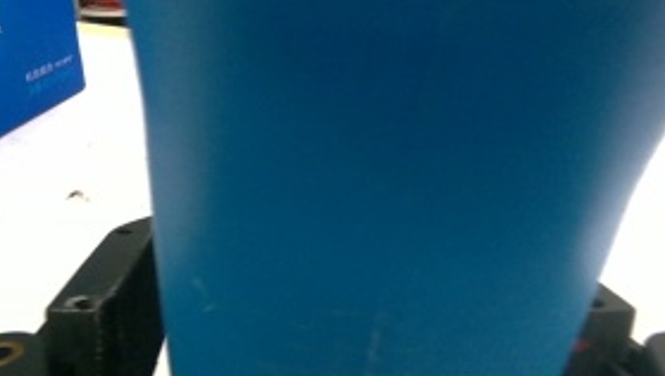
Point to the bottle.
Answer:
(404, 177)

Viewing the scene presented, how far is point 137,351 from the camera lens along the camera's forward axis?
0.252ft

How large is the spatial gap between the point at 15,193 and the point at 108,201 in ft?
0.17

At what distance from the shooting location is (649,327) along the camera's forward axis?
22.3 centimetres

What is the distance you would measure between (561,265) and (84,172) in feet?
0.92

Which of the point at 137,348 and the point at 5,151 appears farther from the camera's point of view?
the point at 5,151

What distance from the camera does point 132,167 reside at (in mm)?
289

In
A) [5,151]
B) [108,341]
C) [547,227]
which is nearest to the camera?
[547,227]

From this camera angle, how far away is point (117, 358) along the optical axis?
7.0 centimetres

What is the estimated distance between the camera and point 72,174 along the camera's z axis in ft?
0.91

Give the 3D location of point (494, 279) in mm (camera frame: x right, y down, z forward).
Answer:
(14, 8, 48)

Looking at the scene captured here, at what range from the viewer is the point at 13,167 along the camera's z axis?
0.28 m

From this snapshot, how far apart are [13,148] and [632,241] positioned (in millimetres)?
345

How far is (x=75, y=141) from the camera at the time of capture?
0.31 meters

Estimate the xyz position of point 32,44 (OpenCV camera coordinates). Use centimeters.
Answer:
(-19.1, -9.3, 31.4)

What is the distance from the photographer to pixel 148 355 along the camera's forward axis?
0.08 metres

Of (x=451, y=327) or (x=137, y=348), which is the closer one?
(x=451, y=327)
